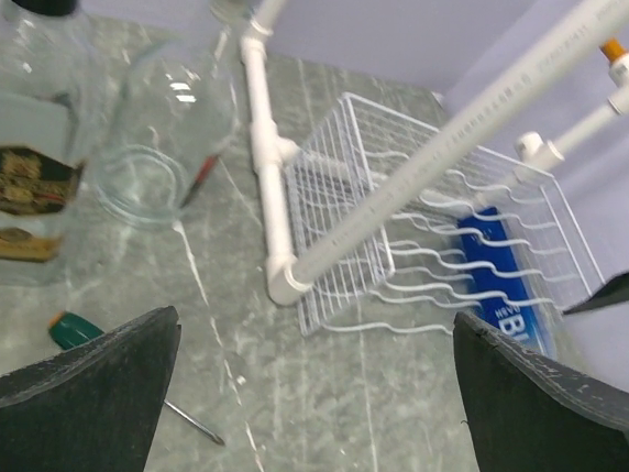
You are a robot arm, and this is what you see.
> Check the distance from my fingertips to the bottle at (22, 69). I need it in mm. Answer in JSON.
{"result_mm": 185}
